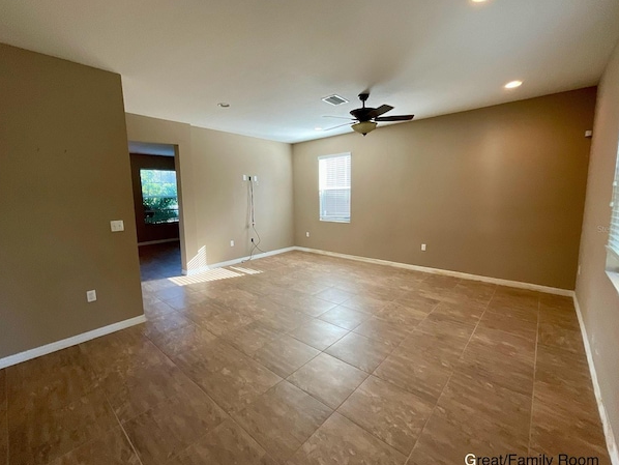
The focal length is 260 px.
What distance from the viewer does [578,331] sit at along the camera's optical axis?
2.72m

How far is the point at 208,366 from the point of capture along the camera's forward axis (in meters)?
2.24

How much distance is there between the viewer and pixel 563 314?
10.2ft

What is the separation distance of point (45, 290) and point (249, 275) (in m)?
2.75

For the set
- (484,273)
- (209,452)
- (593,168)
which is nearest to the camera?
(209,452)

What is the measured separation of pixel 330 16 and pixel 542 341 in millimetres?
3448

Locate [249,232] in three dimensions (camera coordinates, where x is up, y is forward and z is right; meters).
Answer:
(0.01, 5.92, -1.38)

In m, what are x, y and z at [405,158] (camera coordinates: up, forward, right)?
(1.38, 4.85, 1.79)

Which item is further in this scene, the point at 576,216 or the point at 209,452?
the point at 576,216

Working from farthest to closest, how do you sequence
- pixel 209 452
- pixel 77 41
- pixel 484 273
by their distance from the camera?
pixel 484 273 > pixel 77 41 > pixel 209 452

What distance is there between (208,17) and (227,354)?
2.75 metres

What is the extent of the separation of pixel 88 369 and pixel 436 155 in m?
5.32

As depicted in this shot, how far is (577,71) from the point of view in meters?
2.81

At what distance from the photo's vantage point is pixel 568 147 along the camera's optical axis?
135 inches

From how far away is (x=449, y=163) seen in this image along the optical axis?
14.4 ft

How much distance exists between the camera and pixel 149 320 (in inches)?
121

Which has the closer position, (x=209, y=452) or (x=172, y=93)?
(x=209, y=452)

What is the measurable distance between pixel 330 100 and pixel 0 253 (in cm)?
381

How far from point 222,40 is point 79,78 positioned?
1546 mm

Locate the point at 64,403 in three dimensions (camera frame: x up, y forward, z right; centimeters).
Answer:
(-123, 185, -177)

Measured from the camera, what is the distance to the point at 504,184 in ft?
12.9

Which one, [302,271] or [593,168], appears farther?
[302,271]

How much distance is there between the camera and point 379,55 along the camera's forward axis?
94.2 inches
